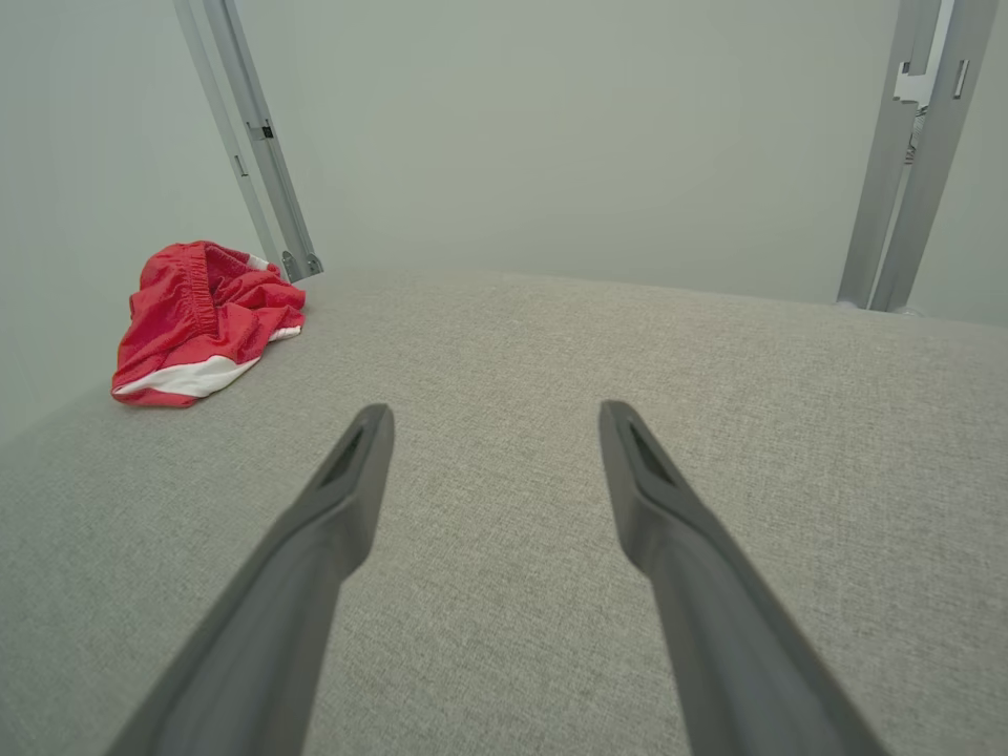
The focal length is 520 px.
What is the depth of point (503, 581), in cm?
22.3
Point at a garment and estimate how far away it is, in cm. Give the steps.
Position in the image: (200, 319)
Edge pixels: (130, 314), (267, 346)
Size in pixels = √((267 - 130)² + (346 - 314)²) = 141 px
Actual size ≈ 11.9 cm
Depth = focal length · actual size / size in pixels = 520 · 11.9 / 141 = 43.9 cm
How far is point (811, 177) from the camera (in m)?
0.590
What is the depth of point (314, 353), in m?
0.428
